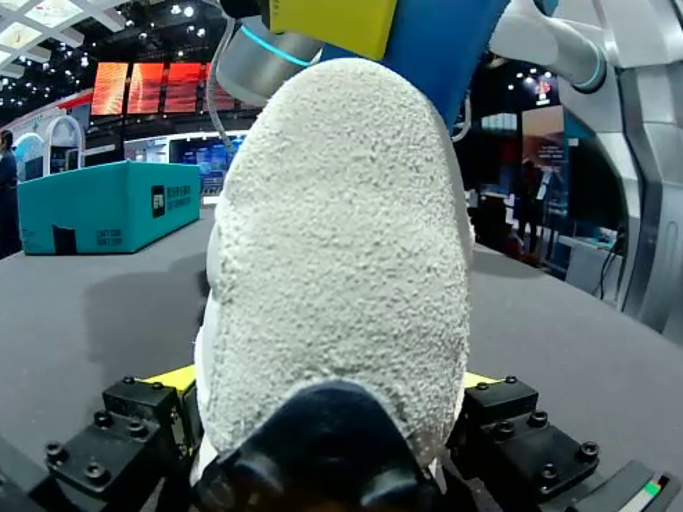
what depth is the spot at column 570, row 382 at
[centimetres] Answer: Depth: 13.2 centimetres.
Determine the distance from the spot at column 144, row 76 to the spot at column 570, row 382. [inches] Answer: Just about 244.4 inches.
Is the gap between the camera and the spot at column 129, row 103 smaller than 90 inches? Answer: no
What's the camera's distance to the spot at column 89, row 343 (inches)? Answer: About 5.7 inches from the camera.
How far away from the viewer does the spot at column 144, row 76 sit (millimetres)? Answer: Close to 3727 millimetres.
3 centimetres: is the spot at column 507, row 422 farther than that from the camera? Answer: yes
